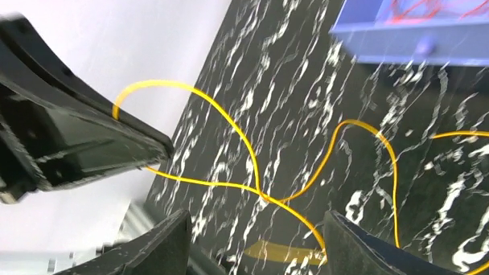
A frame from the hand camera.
Q: What's the approach-axis offset to the blue box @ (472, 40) from the fingertips?
A: 217 millimeters
Q: Would lining up on the blue box mean heading right? (Y/N)
A: Y
